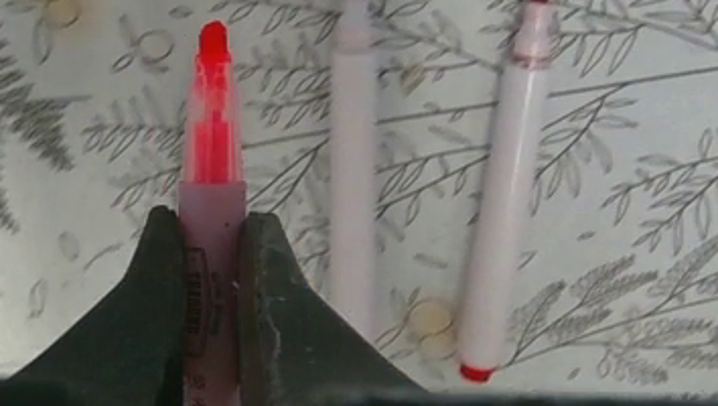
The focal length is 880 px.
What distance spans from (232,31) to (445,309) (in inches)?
3.09

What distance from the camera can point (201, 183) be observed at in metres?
0.14

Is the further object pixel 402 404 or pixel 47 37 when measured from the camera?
pixel 47 37

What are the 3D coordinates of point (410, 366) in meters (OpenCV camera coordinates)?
(0.011, 0.037, 0.207)

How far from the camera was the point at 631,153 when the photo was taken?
0.19 m

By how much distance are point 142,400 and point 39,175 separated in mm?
117

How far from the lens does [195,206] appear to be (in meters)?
0.14

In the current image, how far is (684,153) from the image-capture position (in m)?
0.19

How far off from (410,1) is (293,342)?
100 millimetres

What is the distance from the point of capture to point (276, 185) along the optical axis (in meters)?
0.18

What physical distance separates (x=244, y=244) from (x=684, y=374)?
0.13 meters

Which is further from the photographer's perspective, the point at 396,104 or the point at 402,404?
the point at 396,104

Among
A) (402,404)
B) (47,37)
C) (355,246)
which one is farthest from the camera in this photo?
(355,246)

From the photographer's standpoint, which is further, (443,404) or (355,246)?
(355,246)

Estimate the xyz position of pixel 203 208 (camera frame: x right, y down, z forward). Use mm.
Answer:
(-24, 1, 136)

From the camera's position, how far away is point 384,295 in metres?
0.20

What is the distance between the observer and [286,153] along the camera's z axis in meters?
0.18

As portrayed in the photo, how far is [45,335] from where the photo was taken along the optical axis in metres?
0.19

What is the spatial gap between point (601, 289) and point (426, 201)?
0.148 feet

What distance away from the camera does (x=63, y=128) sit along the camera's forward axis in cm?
17.4

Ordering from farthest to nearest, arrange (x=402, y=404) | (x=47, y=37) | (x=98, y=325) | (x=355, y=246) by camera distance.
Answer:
(x=355, y=246) > (x=47, y=37) > (x=98, y=325) > (x=402, y=404)

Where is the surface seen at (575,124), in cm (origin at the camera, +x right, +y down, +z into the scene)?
(4.3, -1.6, 18.8)

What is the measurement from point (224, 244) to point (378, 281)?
0.243 ft
